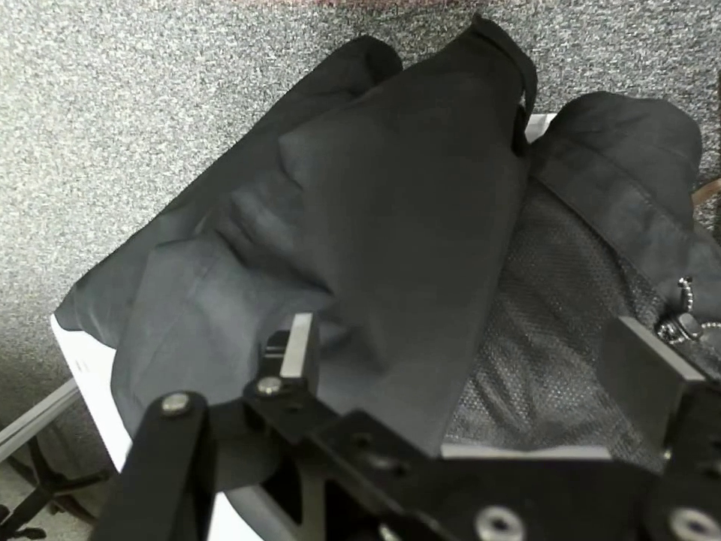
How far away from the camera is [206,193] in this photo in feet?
1.17

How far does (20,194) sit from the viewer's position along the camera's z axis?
148.1 centimetres

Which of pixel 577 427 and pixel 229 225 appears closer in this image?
pixel 577 427

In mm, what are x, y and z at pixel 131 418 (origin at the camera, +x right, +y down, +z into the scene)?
(-148, 95, 330)

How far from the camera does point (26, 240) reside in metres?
1.57

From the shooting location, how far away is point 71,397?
1.16 m

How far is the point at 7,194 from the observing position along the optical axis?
1.51 metres

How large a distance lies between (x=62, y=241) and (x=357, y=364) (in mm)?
1502

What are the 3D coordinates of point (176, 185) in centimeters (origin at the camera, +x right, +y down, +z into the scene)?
(-45.1, -20.8, 125.9)

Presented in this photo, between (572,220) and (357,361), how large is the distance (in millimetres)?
148

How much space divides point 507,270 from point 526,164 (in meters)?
0.08

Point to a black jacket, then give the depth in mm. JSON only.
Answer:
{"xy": [401, 210], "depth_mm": 321}

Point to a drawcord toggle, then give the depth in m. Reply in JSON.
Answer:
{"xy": [689, 324], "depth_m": 0.250}

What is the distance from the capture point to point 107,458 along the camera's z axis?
6.543 feet

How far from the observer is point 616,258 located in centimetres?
28.0

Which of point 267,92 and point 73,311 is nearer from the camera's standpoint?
point 73,311

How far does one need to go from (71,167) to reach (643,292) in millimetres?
1456

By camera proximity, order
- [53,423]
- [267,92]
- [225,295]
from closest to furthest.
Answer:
[225,295], [267,92], [53,423]

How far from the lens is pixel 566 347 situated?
10.28 inches
